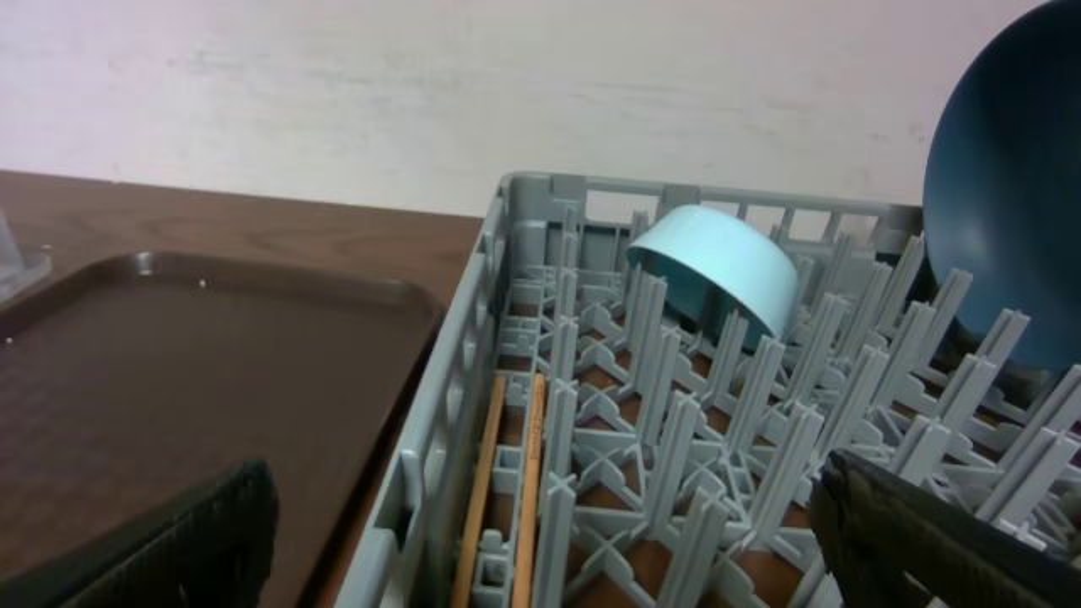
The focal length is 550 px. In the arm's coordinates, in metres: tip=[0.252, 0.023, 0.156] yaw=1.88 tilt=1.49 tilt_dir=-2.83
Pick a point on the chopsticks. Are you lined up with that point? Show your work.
Chopsticks: pixel (531, 475)
Where the gripper would land if it went straight down: below the image
Gap right in the image ≈ 0.003 m
Gap up in the image ≈ 0.140 m
Image right, in the arm's axes = (cos(yaw), sin(yaw)) = (cos(1.88), sin(1.88)) = (-0.304, 0.953)
Image up, in the arm's axes = (-sin(yaw), cos(yaw)) = (-0.953, -0.304)
Move = gap right × image right + gap up × image up = 0.003 × (-0.304, 0.953) + 0.140 × (-0.953, -0.304) = (-0.134, -0.040) m
Target = tip + move = (0.252, 0.023) + (-0.134, -0.040) = (0.118, -0.017) m
Length of the move = √((-0.134)² + (-0.040)²) = 0.140 m
Lined up (within 0.02 m)? 0.140 ≥ 0.02, so no
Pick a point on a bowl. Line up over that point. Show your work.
Bowl: pixel (718, 269)
Where the gripper would land if it went straight down: below the image
Gap right in the image ≈ 0.110 m
Gap up in the image ≈ 0.228 m
Image right, in the arm's axes = (cos(yaw), sin(yaw)) = (cos(1.88), sin(1.88)) = (-0.304, 0.953)
Image up, in the arm's axes = (-sin(yaw), cos(yaw)) = (-0.953, -0.304)
Move = gap right × image right + gap up × image up = 0.110 × (-0.304, 0.953) + 0.228 × (-0.953, -0.304) = (-0.251, 0.036) m
Target = tip + move = (0.252, 0.023) + (-0.251, 0.036) = (0.001, 0.059) m
Length of the move = √((-0.251)² + 0.036²) = 0.254 m
Lined up to begin with (within 0.02 m)? 0.254 ≥ 0.02, so no
